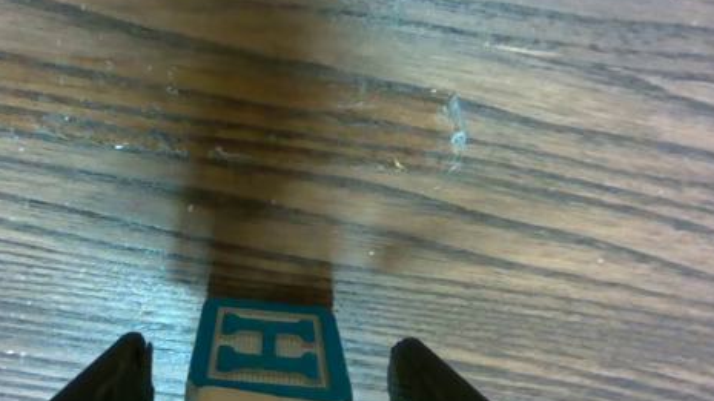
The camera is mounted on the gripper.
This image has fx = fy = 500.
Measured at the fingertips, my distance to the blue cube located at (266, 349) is 0.5 cm.
